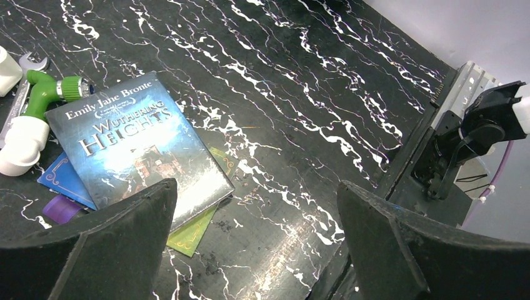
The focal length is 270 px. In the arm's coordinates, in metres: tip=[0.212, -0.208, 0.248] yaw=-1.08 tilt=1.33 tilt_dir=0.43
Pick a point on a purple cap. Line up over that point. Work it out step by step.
Purple cap: at (61, 209)
Spot straight below the gripper: (215, 239)
Gap right in the picture ≈ -0.183 m
Gap up in the picture ≈ 0.026 m
Picture right, in the arm's axes = (cos(yaw), sin(yaw)) = (cos(-1.08), sin(-1.08)) = (0.471, -0.882)
Picture up, in the arm's axes = (-sin(yaw), cos(yaw)) = (0.882, 0.471)
Move = gap right × picture right + gap up × picture up = -0.183 × (0.471, -0.882) + 0.026 × (0.882, 0.471) = (-0.063, 0.174) m
Goal = tip + move = (0.212, -0.208) + (-0.063, 0.174) = (0.149, -0.034) m
Distance to move = √((-0.063)² + 0.174²) = 0.185 m
Lined up before moving (within 0.02 m)? 0.185 ≥ 0.02, so no
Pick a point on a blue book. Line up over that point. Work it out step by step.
Blue book: at (59, 178)
Spot straight below the gripper: (215, 239)
Gap right in the picture ≈ -0.197 m
Gap up in the picture ≈ 0.064 m
Picture right, in the arm's axes = (cos(yaw), sin(yaw)) = (cos(-1.08), sin(-1.08)) = (0.471, -0.882)
Picture up, in the arm's axes = (-sin(yaw), cos(yaw)) = (0.882, 0.471)
Move = gap right × picture right + gap up × picture up = -0.197 × (0.471, -0.882) + 0.064 × (0.882, 0.471) = (-0.036, 0.204) m
Goal = tip + move = (0.212, -0.208) + (-0.036, 0.204) = (0.176, -0.004) m
Distance to move = √((-0.036)² + 0.204²) = 0.207 m
Lined up before moving (within 0.02 m)? 0.207 ≥ 0.02, so no
